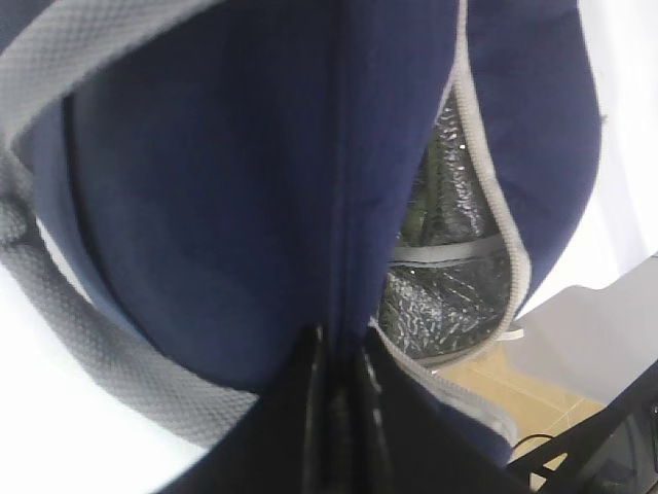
Measured from the camera, pixel 625,233 sits behind pixel 257,435 by thirty-nine centimetres.
Measured from the camera, pixel 573,270 sits behind pixel 280,454 by thirty-six centimetres.
Measured from the camera, pixel 648,68 sits behind pixel 336,421 by thirty-seven centimetres.
From the lens, pixel 63,367 is about twenty-four centimetres away.
